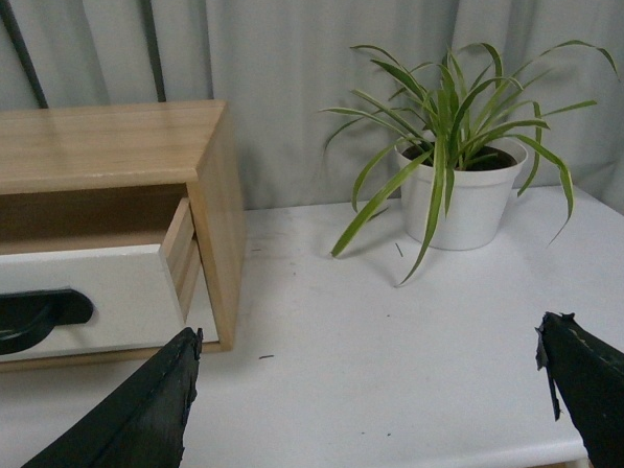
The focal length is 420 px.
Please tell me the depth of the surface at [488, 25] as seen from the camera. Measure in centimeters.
58.8 cm

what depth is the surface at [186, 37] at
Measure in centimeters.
57.7 cm

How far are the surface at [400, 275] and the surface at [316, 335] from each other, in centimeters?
16.0 cm

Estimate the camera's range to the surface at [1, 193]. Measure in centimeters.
33.8 cm

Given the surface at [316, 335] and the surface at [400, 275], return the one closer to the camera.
the surface at [316, 335]

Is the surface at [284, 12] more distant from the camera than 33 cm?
yes

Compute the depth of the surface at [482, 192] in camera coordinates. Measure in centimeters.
55.1 cm

